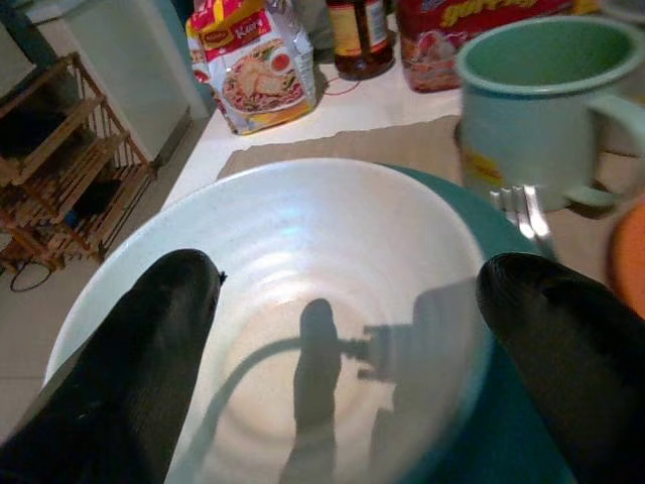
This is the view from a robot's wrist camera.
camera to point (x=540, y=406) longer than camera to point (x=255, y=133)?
no
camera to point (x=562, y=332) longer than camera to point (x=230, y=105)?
no
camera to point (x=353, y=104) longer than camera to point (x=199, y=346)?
yes
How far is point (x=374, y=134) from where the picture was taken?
around 0.337 m
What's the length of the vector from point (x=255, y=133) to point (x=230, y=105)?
around 0.033 m
